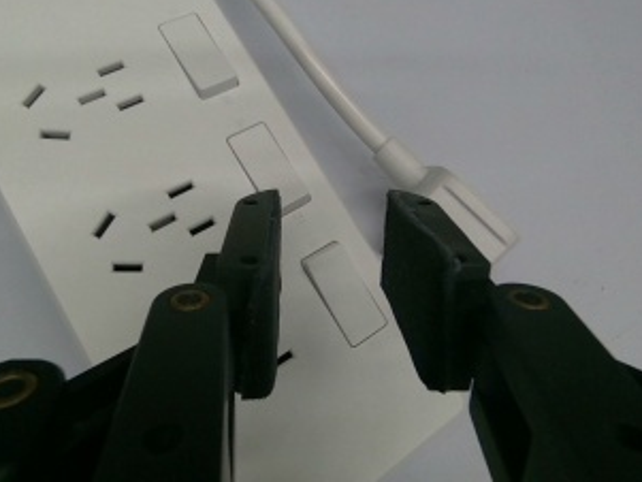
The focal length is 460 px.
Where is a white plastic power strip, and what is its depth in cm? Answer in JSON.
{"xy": [129, 124], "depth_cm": 13.7}
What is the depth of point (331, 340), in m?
0.133
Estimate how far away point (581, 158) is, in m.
0.201
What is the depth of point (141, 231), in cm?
13.0
